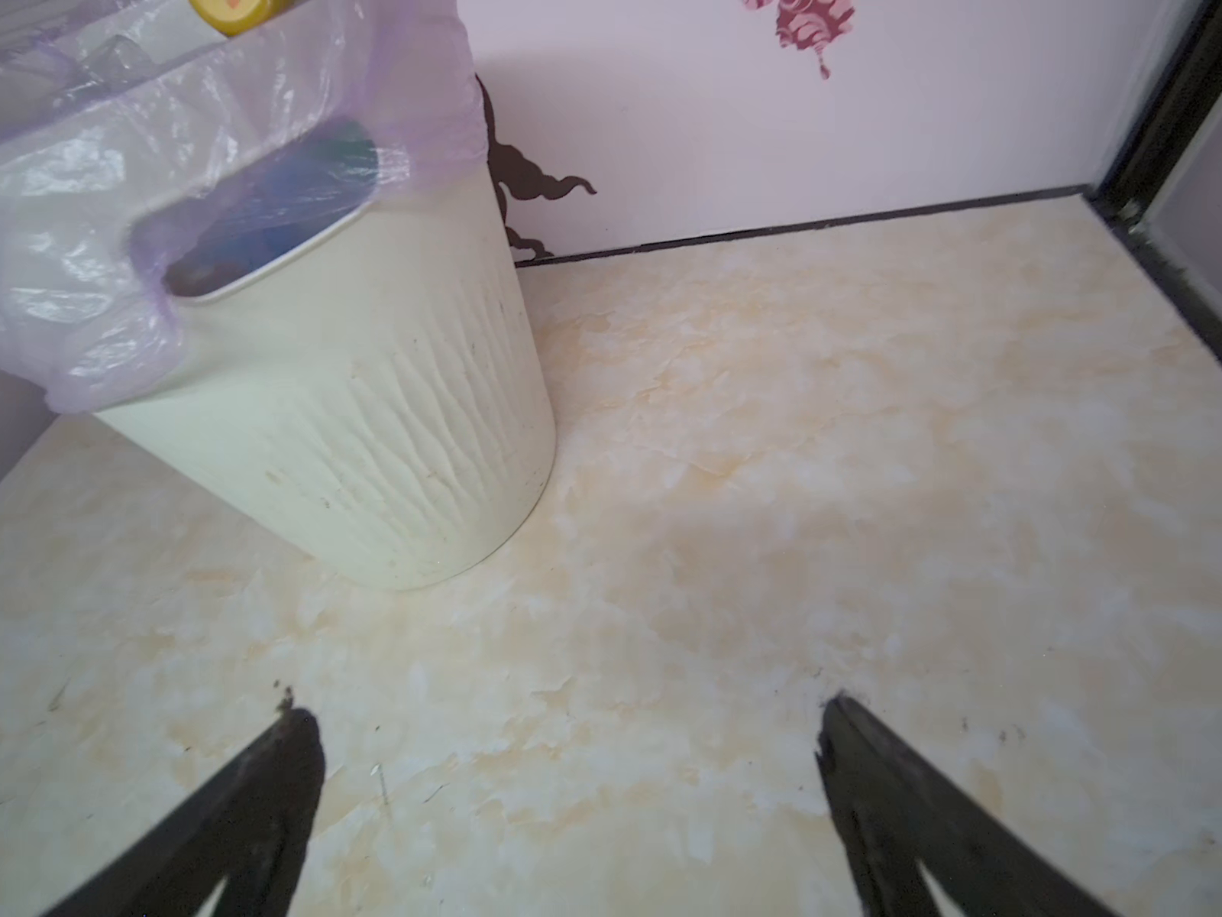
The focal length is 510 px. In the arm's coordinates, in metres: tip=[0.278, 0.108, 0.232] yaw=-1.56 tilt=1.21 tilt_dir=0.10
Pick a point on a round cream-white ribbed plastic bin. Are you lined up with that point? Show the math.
Round cream-white ribbed plastic bin: at (353, 403)
Where the gripper would land if it went straight down: (671, 850)
Gap right in the picture ≈ -0.104 m
Gap up in the picture ≈ 0.138 m
Picture right, in the arm's axes = (cos(yaw), sin(yaw)) = (cos(-1.56), sin(-1.56)) = (0.011, -1.000)
Picture up, in the arm's axes = (-sin(yaw), cos(yaw)) = (1.000, 0.011)
Move = gap right × picture right + gap up × picture up = -0.104 × (0.011, -1.000) + 0.138 × (1.000, 0.011) = (0.137, 0.106) m
Target = tip + move = (0.278, 0.108) + (0.137, 0.106) = (0.415, 0.214) m
Distance to move = √(0.137² + 0.106²) = 0.173 m
Lined up (within 0.02 m)? 0.173 ≥ 0.02, so no
